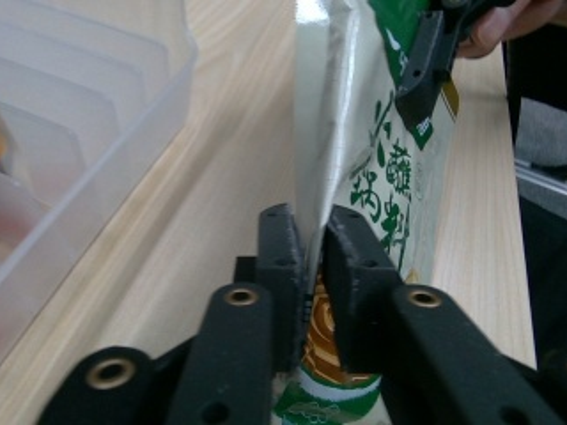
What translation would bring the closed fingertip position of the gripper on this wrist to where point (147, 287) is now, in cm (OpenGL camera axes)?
(-7.2, -2.8, -6.8)

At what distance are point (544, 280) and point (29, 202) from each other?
32.8 cm

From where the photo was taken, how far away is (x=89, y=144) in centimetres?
22.4

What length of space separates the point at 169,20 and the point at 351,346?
0.214 meters

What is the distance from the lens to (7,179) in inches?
5.18

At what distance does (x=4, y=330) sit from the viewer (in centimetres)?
13.9

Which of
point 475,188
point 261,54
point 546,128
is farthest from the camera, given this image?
point 546,128

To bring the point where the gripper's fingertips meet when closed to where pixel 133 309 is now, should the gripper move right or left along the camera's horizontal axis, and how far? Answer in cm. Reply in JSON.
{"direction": "left", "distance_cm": 7.6}

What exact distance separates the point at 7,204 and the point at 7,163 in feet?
0.057

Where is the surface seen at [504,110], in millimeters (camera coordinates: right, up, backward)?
(186, 86, -328)

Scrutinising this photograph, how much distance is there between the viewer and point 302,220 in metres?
0.101

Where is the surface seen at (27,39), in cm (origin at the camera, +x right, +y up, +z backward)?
(-16.5, 11.2, -24.3)

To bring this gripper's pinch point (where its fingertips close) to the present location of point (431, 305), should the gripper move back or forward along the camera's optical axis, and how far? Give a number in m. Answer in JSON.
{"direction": "back", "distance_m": 0.044}

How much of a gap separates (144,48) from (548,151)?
4.045ft

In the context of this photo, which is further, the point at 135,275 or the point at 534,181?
the point at 534,181

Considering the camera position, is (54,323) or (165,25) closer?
(54,323)

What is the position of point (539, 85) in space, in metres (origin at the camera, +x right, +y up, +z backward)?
(0.687, 0.340, -1.042)

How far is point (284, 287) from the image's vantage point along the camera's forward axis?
3.09 inches

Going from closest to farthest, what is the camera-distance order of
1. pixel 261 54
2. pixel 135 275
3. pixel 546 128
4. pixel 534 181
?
pixel 135 275, pixel 261 54, pixel 534 181, pixel 546 128

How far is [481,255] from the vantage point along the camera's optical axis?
8.93 inches

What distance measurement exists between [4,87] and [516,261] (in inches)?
12.90

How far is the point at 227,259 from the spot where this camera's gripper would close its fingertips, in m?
0.093

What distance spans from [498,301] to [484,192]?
0.272 ft

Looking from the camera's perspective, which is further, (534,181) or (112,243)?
(534,181)

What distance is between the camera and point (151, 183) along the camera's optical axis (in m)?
0.220

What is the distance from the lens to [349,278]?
0.077 m

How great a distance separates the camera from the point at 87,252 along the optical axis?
187 millimetres
